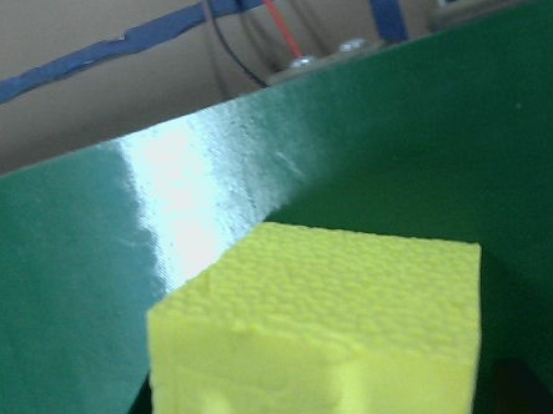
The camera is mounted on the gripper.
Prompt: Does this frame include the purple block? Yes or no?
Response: No.

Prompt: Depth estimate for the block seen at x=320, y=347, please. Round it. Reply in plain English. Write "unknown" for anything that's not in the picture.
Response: That's 11 centimetres.

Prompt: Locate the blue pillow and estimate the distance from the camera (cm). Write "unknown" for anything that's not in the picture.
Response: unknown

